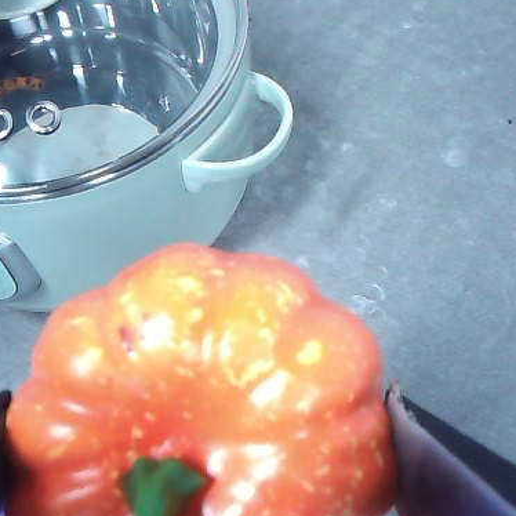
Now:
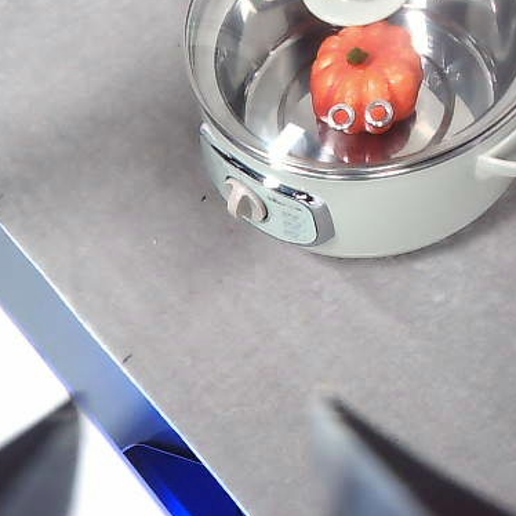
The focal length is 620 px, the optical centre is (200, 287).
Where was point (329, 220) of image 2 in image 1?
[25, 262]
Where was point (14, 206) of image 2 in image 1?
out of view
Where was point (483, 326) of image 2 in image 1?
hidden
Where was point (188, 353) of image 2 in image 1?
out of view
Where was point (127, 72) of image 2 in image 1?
out of view
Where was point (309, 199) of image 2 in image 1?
out of view
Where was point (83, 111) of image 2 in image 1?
out of view
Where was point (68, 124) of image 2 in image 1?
out of view
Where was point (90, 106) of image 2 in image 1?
out of view
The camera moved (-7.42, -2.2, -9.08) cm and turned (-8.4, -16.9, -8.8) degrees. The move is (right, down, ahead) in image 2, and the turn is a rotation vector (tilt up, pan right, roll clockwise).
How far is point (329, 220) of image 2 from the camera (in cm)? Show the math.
In image 1: (25, 262)
Lens distortion: small
Corrected for the turn = (25, 262) rotated by (8.4, 16.9, 8.8) degrees = (223, 160)
Shift in x = 223 − 329 = -106 px
Pixels from centre = 223 − 200 = 23 px
Depth = (focal length × move right − pixels from centre × move ahead) / shift = (620 × (-7.42) − 23 × (-9.08)) / (-106) = (-4600.4 − (-208.84)) / (-106) = -4391.56 / (-106) = 41.4 cm
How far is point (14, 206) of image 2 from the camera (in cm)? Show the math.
In image 1: out of view, so can't triangulate
Depth by eye ≈ 60.2 cm
